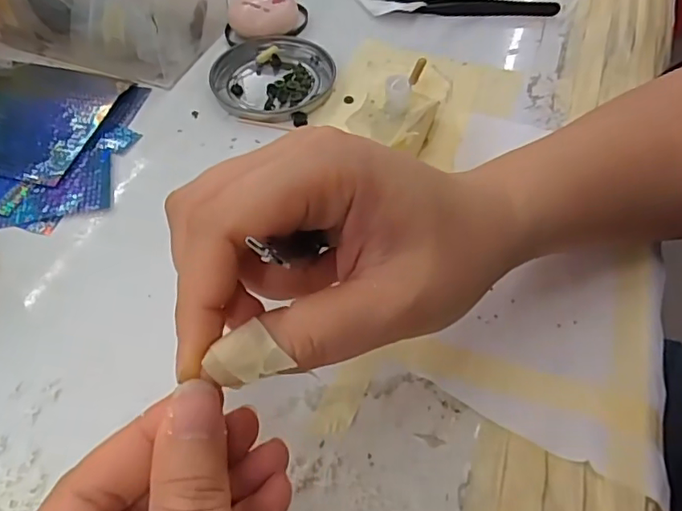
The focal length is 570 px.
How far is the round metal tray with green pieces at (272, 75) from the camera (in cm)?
36.8
